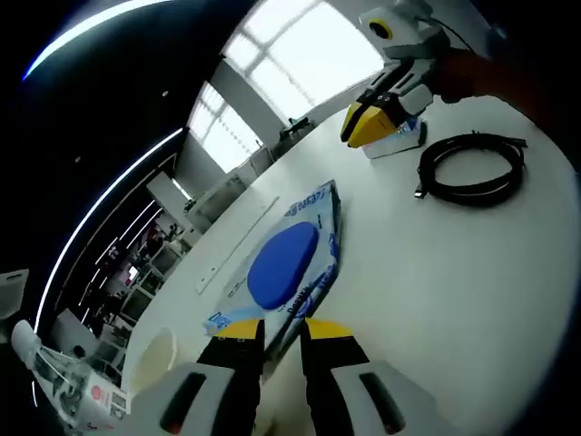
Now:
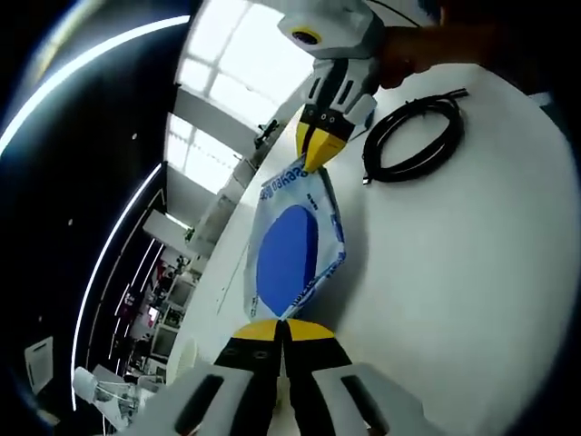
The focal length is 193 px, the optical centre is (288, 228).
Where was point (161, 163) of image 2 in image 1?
[182, 127]
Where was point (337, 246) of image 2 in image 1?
moved
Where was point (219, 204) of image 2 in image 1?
[227, 184]
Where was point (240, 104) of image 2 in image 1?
[277, 92]
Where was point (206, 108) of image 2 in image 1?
[243, 87]
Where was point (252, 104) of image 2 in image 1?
[289, 96]
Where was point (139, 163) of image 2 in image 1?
[161, 121]
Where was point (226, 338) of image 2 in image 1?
[204, 326]
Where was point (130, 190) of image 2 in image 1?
[145, 145]
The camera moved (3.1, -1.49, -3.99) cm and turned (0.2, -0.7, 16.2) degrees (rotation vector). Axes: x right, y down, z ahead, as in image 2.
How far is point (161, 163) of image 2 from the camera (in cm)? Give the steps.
Match in image 1: (182, 127)
Lens distortion: too large to triangulate
Estimated depth ≈ 393.4 cm
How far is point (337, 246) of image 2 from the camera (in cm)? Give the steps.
Match in image 1: it moved, so can't triangulate
Estimated depth ≈ 15.4 cm
